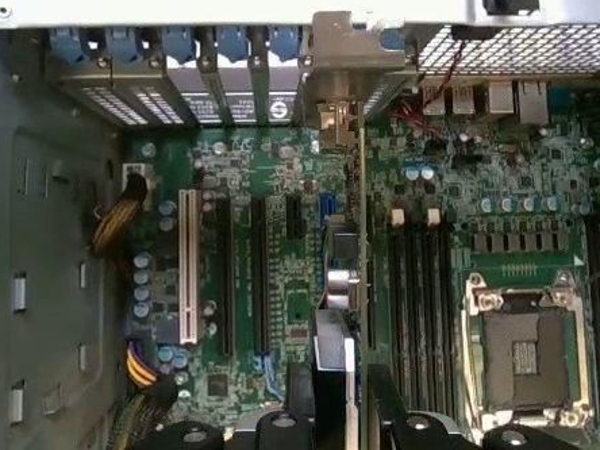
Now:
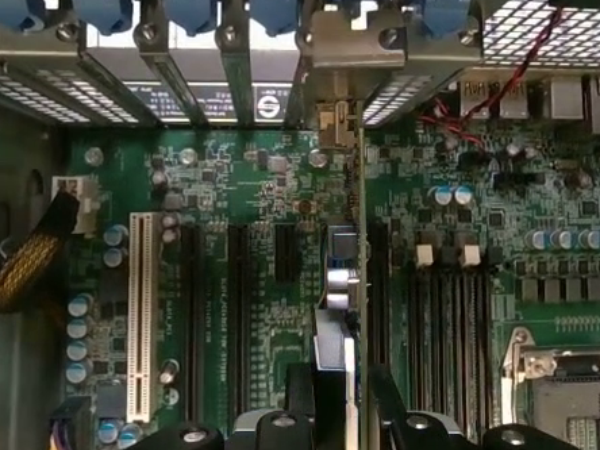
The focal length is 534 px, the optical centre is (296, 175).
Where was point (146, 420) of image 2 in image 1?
[194, 343]
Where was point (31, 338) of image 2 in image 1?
[109, 282]
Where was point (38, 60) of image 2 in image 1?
[135, 80]
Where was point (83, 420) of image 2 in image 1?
[147, 344]
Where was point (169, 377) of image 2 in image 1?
[210, 311]
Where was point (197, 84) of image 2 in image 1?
[232, 94]
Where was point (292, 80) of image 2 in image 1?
[296, 89]
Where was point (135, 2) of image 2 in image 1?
[197, 43]
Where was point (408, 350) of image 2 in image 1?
[389, 291]
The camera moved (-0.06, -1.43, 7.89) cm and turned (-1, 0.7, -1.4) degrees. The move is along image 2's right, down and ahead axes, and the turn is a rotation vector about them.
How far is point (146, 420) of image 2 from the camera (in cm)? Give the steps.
Same point in image 1: (194, 343)
Lens distortion: small
Corrected for the turn = (194, 343) rotated by (1, -0.7, 1.4) degrees = (184, 331)
Shift in y = 331 − 420 = -89 px
Pixels from centre = 331 − 175 = 156 px
Depth = (focal length × move down − pixels from centre × move ahead) / shift = (534 × (-1.43) − 156 × 7.89) / (-89) = (-763.62 − 1230.84) / (-89) = -1994.46 / (-89) = 22.4 cm
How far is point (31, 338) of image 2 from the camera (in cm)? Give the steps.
Same point in image 1: (109, 282)
Lens distortion: small
Corrected for the turn = (109, 282) rotated by (1, -0.7, 1.4) degrees = (100, 268)
Shift in y = 268 − 338 = -70 px
Pixels from centre = 268 − 175 = 93 px
Depth = (focal length × move down − pixels from centre × move ahead) / shift = (534 × (-1.43) − 93 × 7.89) / (-70) = (-763.62 − 733.77) / (-70) = -1497.39 / (-70) = 21.4 cm
